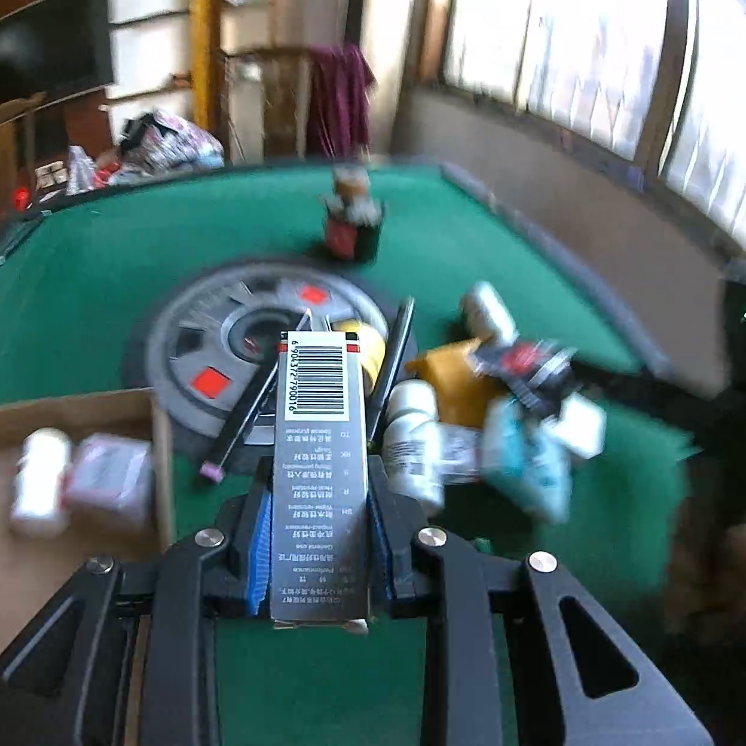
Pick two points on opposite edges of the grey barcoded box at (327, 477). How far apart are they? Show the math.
Physical size ≈ 2.8 cm
Opposite edges: (272, 477), (367, 477)
Size in pixels = 367 - 272 = 95 px
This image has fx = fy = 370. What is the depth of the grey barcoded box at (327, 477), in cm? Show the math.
Distance = focal length · physical size / size in pixels = 370 · 2.8 / 95 = 10.9 cm
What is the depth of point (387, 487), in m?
0.100
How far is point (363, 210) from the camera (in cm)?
32.6
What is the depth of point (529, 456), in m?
0.182
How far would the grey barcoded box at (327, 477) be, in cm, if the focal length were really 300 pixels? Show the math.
Distance = focal length · physical size / size in pixels = 300 · 2.8 / 95 = 8.8 cm
